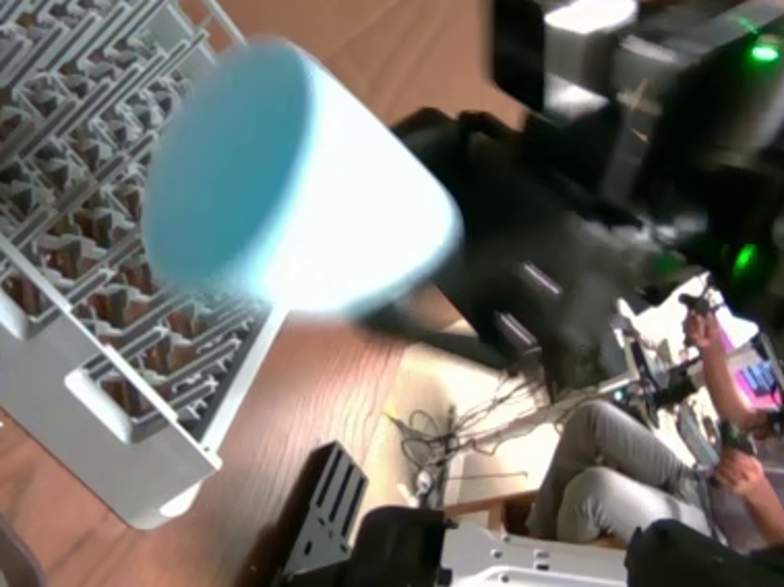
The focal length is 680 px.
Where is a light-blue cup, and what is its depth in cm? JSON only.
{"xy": [303, 222], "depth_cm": 17.3}
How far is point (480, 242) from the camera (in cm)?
24.5
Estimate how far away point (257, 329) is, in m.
0.648
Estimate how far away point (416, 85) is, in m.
0.862
